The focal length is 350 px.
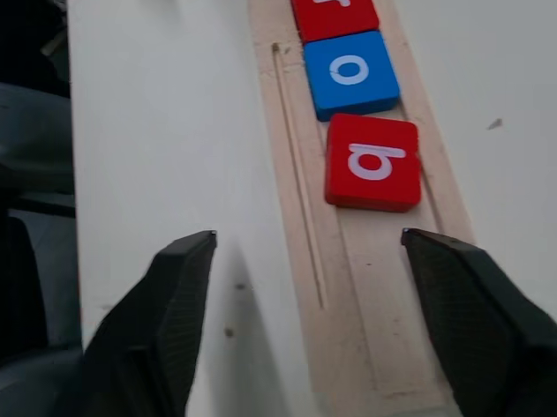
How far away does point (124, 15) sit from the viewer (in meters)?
0.161

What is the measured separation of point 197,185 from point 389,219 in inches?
2.89

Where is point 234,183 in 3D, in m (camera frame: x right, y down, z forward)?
(-0.017, -0.010, 0.135)

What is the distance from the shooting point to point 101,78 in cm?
15.3

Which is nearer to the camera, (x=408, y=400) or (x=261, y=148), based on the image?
(x=408, y=400)

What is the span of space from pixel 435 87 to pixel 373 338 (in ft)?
0.334

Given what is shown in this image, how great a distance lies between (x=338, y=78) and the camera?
0.437 feet

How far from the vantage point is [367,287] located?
0.389ft

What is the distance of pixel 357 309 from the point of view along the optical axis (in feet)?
0.382

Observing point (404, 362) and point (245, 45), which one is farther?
point (245, 45)

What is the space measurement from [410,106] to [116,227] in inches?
4.83

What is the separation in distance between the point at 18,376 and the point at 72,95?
20.6 cm

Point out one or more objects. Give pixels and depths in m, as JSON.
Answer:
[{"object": "wooden tray", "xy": [368, 287], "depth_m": 0.119}]

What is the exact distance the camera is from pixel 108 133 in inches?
5.71

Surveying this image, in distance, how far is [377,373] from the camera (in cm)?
11.1

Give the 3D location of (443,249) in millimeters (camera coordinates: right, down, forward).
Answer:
(39, 10, 83)

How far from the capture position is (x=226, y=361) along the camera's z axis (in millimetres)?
118
